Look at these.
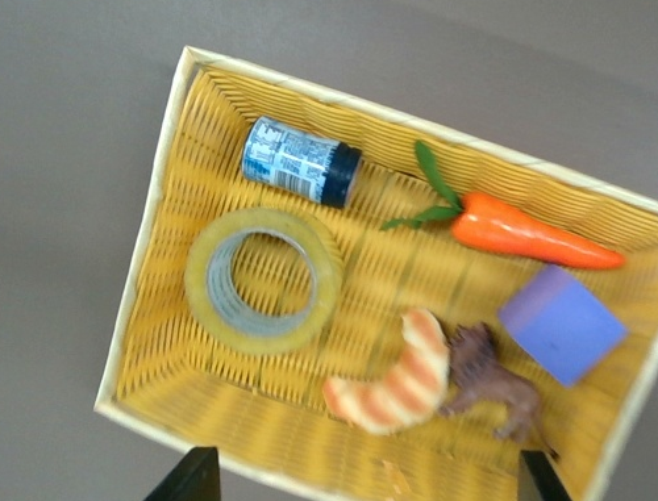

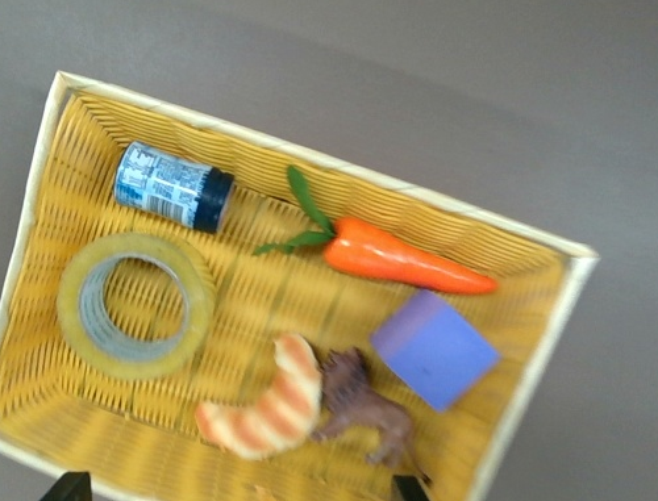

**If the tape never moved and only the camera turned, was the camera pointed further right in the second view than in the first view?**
Yes.

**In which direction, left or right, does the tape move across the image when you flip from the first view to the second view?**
Left.

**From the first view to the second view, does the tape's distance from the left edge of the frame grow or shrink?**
Shrink.

